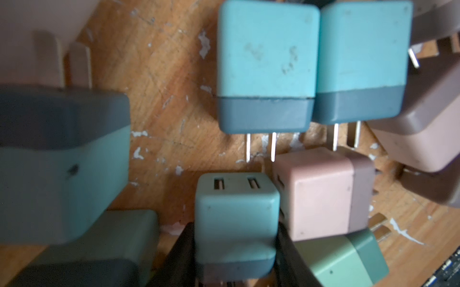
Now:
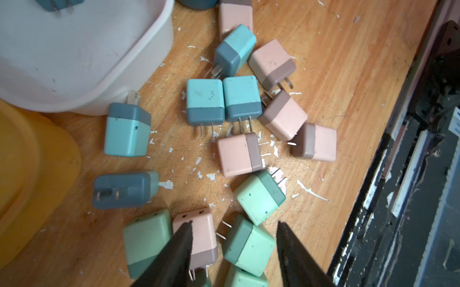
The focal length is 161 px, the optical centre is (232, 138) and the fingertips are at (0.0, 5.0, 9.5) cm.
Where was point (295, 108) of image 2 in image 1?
out of view
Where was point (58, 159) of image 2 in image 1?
out of view
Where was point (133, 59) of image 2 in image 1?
out of view
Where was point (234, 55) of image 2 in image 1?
out of view
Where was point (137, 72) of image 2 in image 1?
out of view
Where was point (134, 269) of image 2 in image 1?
out of view
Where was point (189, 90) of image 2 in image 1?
[227, 37]
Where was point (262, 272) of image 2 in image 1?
out of view
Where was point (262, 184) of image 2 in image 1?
[357, 253]
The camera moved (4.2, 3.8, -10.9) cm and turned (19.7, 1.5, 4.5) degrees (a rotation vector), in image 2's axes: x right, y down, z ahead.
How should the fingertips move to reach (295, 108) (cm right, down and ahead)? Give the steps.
Match in image 1: out of view, so can't triangulate
Depth ≈ 19.3 cm
Right of the camera ≈ 7.5 cm
Down from the camera ≈ -3.4 cm
From the fingertips = (right, down, depth) − fingertips = (7.5, -3.4, 19.3) − (0.0, 5.0, 9.5) = (7.5, -8.4, 9.8) cm
Between the fingers? no
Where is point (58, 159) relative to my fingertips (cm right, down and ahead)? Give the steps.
Match in image 1: out of view, so can't triangulate
Depth ≈ 13.1 cm
Right of the camera = (x − centre x) × depth / focal length = (58 − 232) × 13.1 / 161 = -14.2 cm
Down from the camera = (y − centre y) × depth / focal length = (159 − 138) × 13.1 / 161 = 1.7 cm
From the fingertips = (right, down, depth) − fingertips = (-14.2, 1.7, 13.1) − (0.0, 5.0, 9.5) = (-14.2, -3.3, 3.6) cm
Between the fingers? no
